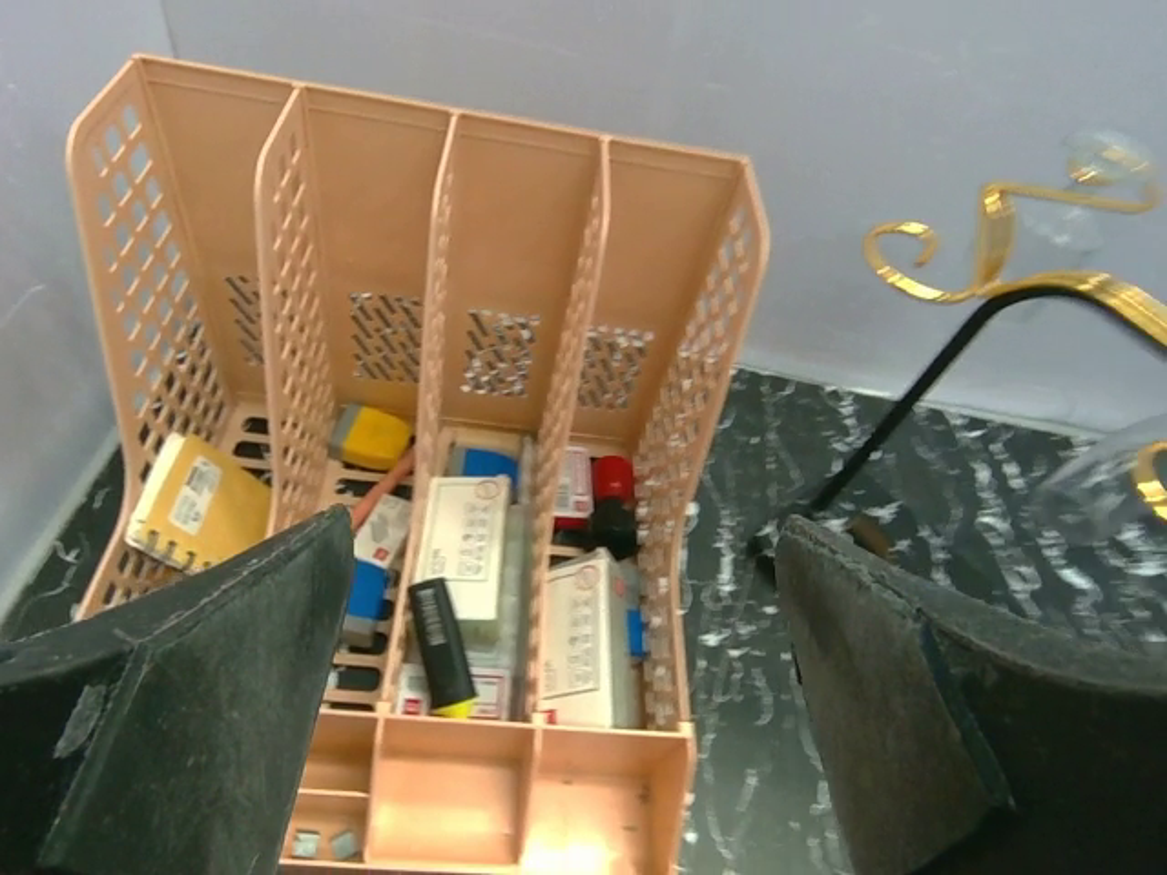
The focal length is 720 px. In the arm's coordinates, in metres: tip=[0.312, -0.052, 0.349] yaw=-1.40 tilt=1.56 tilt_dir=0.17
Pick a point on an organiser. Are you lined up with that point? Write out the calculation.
Organiser: at (464, 272)
Where the gripper would land if it went straight down: (463, 837)
Offset right in the picture ≈ -0.039 m
Offset up in the picture ≈ 0.291 m
Picture right, in the arm's axes = (cos(yaw), sin(yaw)) = (cos(-1.40), sin(-1.40)) = (0.170, -0.985)
Picture up, in the arm's axes = (-sin(yaw), cos(yaw)) = (0.985, 0.170)
Move = offset right * picture right + offset up * picture up = -0.039 * (0.170, -0.985) + 0.291 * (0.985, 0.170) = (0.280, 0.088) m
Goal = tip + move = (0.312, -0.052) + (0.280, 0.088) = (0.592, 0.036) m
Length of the move = sqrt(0.280^2 + 0.088^2) = 0.294 m
Lined up (within 0.02 m)? 0.294 >= 0.02, so no
